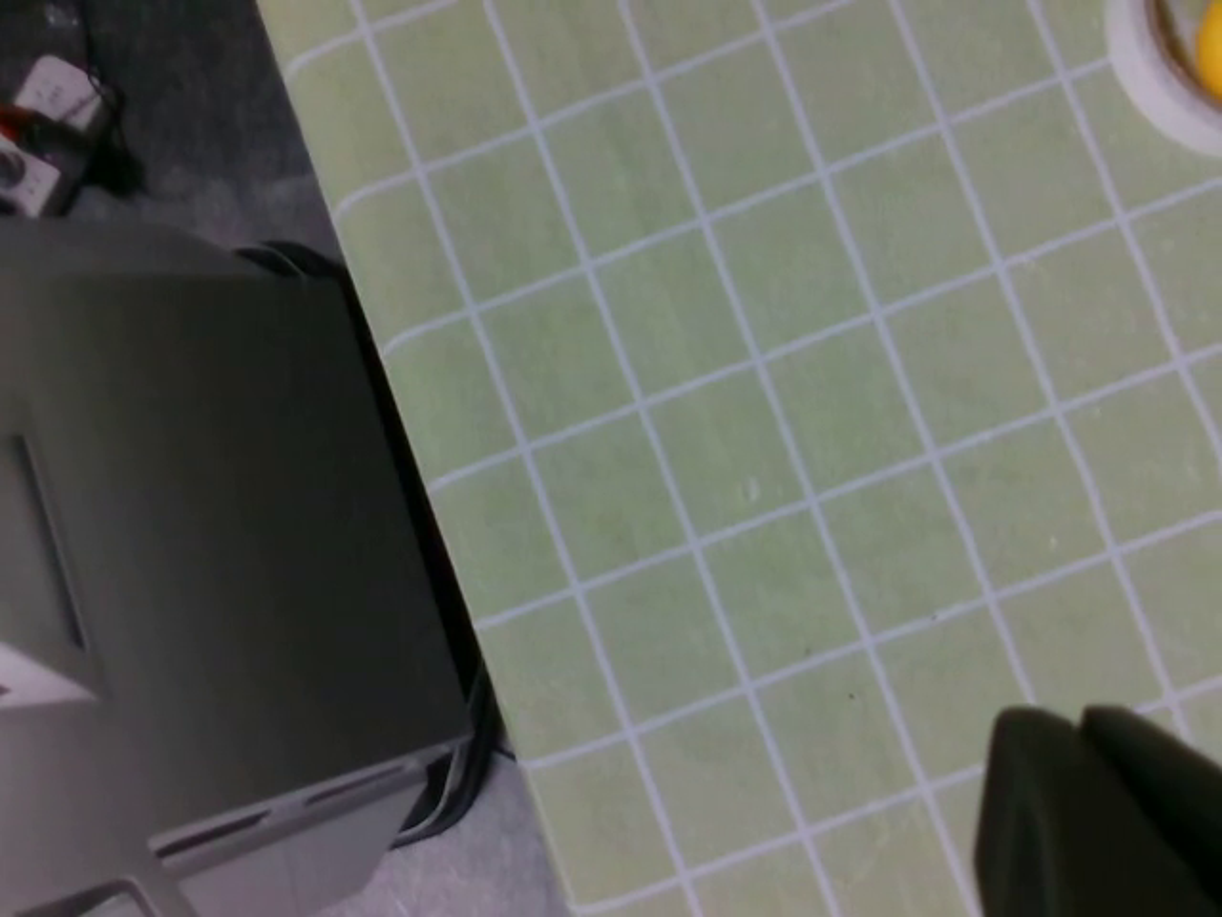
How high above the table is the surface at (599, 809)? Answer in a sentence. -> The surface at (599, 809) is 0.0 cm above the table.
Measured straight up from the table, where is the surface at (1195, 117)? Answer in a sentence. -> The surface at (1195, 117) is 1.5 cm above the table.
